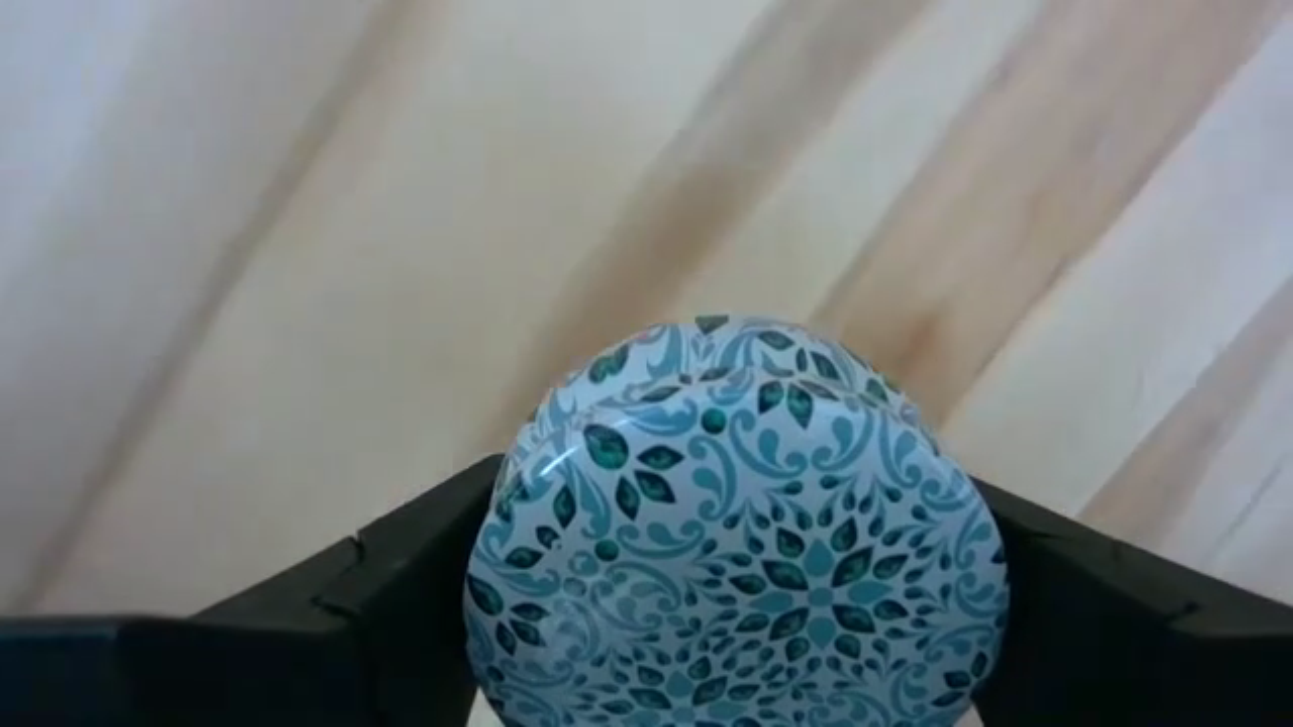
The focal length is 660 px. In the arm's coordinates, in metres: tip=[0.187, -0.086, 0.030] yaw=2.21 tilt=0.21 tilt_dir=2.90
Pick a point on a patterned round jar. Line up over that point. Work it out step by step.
Patterned round jar: at (738, 566)
Where the gripper would land: (712, 483)
Offset right in the picture ~ -0.007 m (as if seen from straight overhead; perspective puts the point's pixel right of the landing spot)
Offset up in the picture ~ 0.006 m (as if seen from straight overhead; perspective puts the point's pixel below the landing spot)
Picture right, in the arm's axes = (cos(yaw), sin(yaw)) = (cos(2.21), sin(2.21)) = (-0.597, 0.803)
Picture up, in the arm's axes = (-sin(yaw), cos(yaw)) = (-0.803, -0.597)
Move = offset right * picture right + offset up * picture up = -0.007 * (-0.597, 0.803) + 0.006 * (-0.803, -0.597) = (-0.001, -0.009) m
New position = tip + move = (0.187, -0.086) + (-0.001, -0.009) = (0.186, -0.095) m
Length of the move = sqrt((-0.001)**2 + (-0.009)**2) = 0.009 m
Lined up before the move (within 0.02 m)? 0.009 < 0.02, so yes
